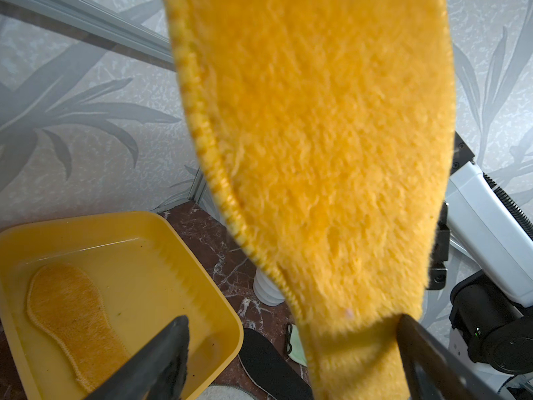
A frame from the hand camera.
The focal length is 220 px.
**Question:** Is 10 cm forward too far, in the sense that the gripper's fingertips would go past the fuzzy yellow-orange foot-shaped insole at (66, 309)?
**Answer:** nope

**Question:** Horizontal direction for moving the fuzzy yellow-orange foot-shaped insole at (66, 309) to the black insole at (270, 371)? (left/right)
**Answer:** right

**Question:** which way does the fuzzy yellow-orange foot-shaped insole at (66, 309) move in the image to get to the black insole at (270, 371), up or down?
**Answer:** down

